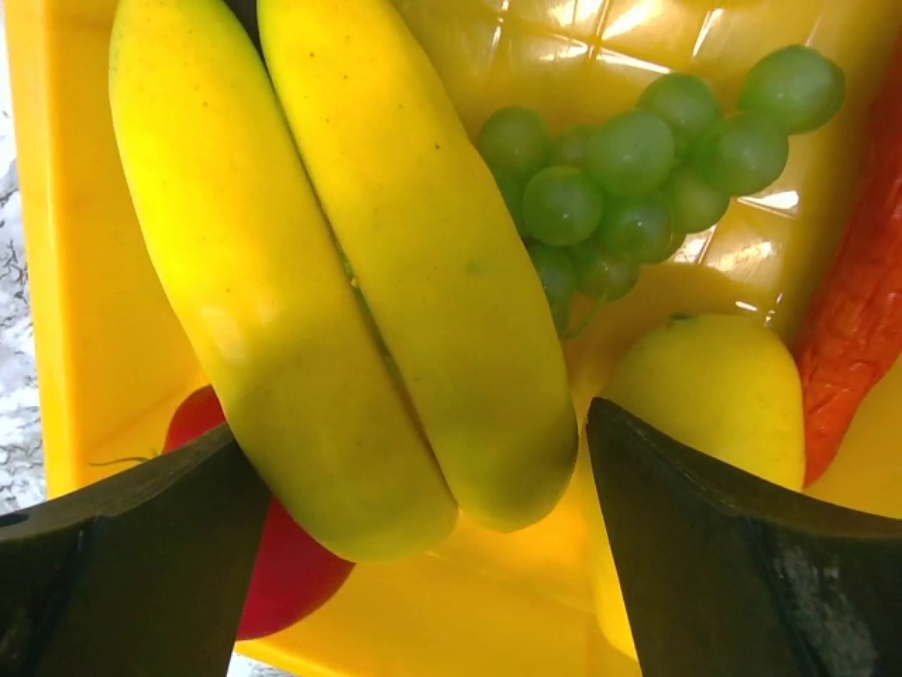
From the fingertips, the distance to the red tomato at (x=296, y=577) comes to 51 millimeters.
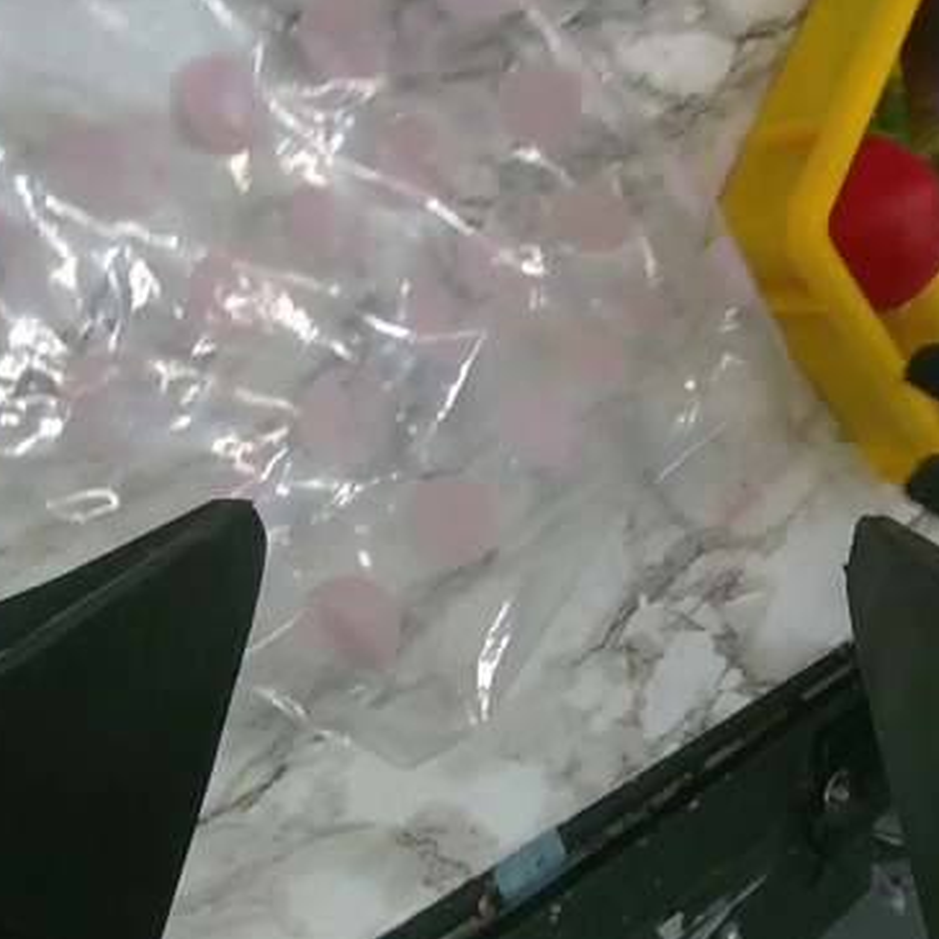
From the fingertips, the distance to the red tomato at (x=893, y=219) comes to 295 millimeters.
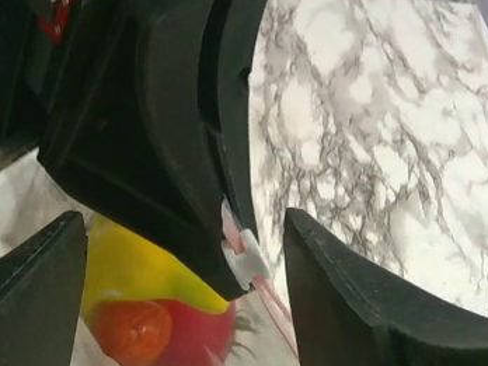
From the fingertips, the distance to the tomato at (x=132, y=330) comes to 136 millimeters.
